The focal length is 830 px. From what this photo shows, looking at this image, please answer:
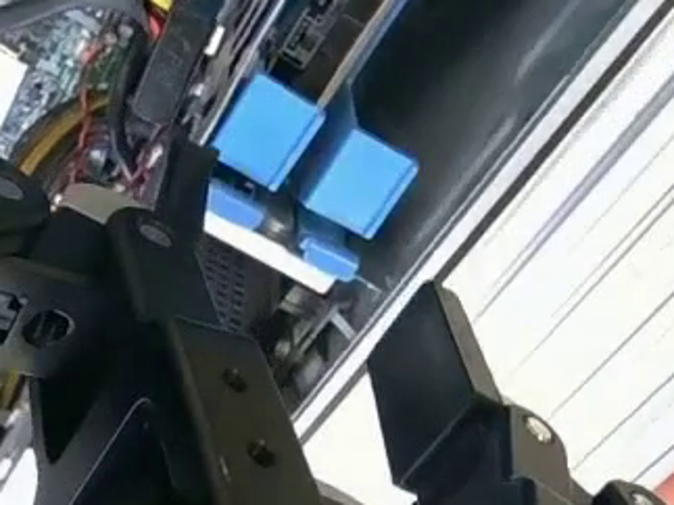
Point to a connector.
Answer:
(172, 74)

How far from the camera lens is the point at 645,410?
47.4cm

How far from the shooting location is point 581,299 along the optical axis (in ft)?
1.417

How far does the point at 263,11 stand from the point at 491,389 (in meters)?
0.154

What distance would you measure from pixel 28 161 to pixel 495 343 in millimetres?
262

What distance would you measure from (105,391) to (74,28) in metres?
0.268

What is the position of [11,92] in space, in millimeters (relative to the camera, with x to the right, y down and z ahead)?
(-137, -67, 340)

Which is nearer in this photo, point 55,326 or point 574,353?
point 55,326

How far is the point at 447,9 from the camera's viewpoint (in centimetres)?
31.3

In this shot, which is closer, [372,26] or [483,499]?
[483,499]

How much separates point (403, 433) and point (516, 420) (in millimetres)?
26

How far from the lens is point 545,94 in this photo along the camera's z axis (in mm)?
221

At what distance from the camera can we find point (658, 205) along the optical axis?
409 mm

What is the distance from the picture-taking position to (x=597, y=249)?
1.370 feet

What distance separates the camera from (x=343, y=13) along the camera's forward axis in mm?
209

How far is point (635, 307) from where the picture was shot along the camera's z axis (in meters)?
0.436

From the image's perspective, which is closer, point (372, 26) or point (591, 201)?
point (372, 26)

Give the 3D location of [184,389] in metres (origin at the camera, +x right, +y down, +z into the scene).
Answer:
(-0.016, 0.014, 0.083)
